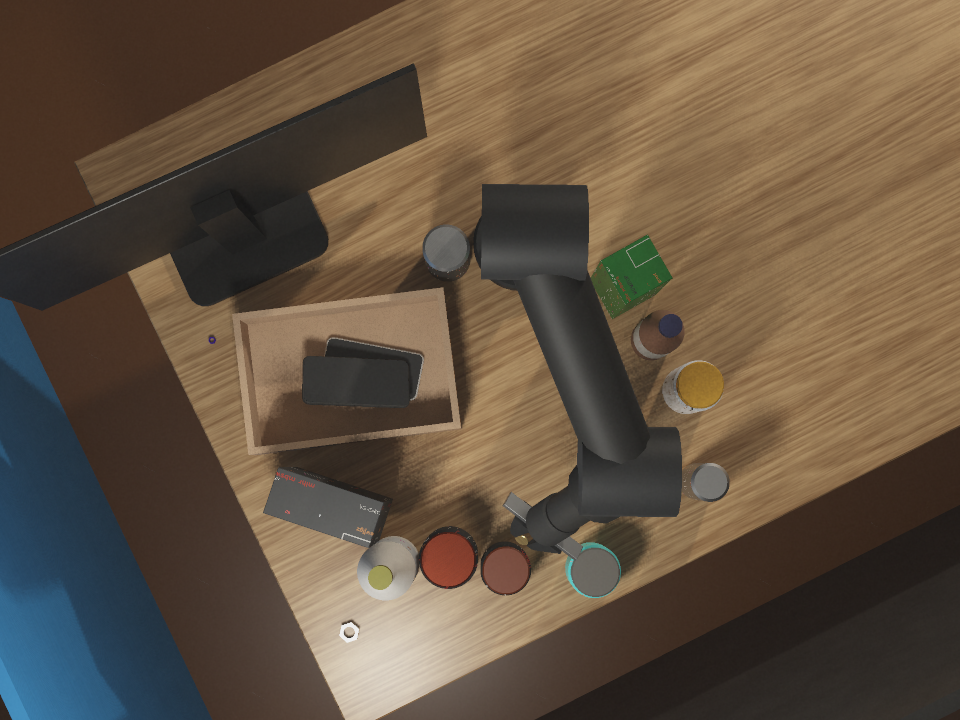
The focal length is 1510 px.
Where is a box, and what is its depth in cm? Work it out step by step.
Position in the image: (630, 276)
Opposite edges: (616, 252), (643, 301)
Size in pixels = sqrt((643 - 616)^2 + (301 - 252)^2) = 56 px
Physical size: about 7.6 cm
Depth = focal length * physical size / size in pixels = 1510 * 7.6 / 56 = 204.9 cm
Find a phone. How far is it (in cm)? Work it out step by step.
Position in the image: (355, 382)
Opposite edges: (302, 380), (409, 384)
Size in pixels = sqrt((409 - 302)^2 + (384 - 380)^2) = 107 px
Physical size: about 15.3 cm
Depth = focal length * physical size / size in pixels = 1510 * 15.3 / 107 = 215.9 cm
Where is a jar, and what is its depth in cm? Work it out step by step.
Position in the image: (693, 387)
Opposite edges: (685, 364), (701, 410)
Size in pixels = sqrt((701 - 685)^2 + (410 - 364)^2) = 49 px
Physical size: about 6.6 cm
Depth = focal length * physical size / size in pixels = 1510 * 6.6 / 49 = 203.4 cm
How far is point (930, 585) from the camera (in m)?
2.295
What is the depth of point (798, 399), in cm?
219.5
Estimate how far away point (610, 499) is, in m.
1.719
